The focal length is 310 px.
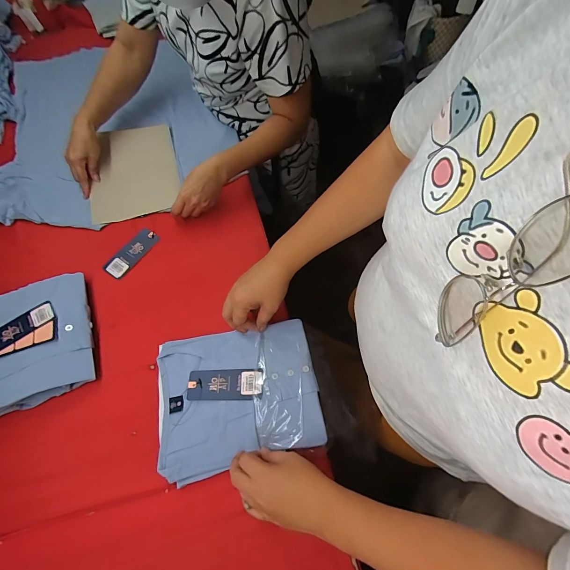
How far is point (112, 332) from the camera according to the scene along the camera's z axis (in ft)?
1.866

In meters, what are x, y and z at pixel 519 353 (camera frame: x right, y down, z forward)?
(0.139, 0.040, 0.184)

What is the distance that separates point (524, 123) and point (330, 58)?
1.078m

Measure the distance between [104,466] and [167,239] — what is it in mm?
416

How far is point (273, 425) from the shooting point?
18.92 inches

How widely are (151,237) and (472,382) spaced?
629 millimetres

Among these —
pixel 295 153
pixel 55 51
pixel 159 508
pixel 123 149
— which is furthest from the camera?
pixel 55 51

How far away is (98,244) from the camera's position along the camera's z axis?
655mm

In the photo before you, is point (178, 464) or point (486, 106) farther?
point (178, 464)

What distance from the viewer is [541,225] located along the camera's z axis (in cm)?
16.9

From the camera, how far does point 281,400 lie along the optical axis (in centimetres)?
48.9

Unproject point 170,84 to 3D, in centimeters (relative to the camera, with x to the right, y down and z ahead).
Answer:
(-29.4, -51.5, 79.8)

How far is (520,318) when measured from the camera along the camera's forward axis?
18.6 cm

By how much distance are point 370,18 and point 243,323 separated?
3.828 ft

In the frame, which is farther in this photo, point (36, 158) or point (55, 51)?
point (55, 51)

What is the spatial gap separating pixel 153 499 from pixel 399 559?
13.84 inches

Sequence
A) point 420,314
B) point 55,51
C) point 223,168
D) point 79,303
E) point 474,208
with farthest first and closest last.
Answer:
1. point 55,51
2. point 223,168
3. point 79,303
4. point 420,314
5. point 474,208

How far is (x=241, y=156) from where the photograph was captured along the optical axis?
0.637 m

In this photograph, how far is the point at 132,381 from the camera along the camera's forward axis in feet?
1.779

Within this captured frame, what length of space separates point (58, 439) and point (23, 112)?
32.52 inches

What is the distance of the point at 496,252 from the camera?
0.628ft

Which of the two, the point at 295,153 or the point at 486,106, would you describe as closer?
the point at 486,106

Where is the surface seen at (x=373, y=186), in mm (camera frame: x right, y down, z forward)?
(118, -131, 413)
